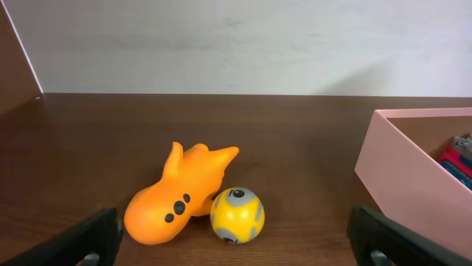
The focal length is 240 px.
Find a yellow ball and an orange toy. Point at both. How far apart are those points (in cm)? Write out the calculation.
Yellow ball: pixel (237, 213), depth ≈ 23.4 cm
Orange toy: pixel (175, 199), depth ≈ 24.9 cm
Gap across the image ≈ 6.4 cm
Depth gap = 24.9 - 23.4 = 1.5 cm
Straight-line distance = sqrt(gap across the image^2 + depth gap^2) = sqrt(6.4^2 + 1.5^2) = 6.6 cm
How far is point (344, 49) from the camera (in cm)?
55.2
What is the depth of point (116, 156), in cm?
39.8
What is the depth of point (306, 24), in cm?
52.8
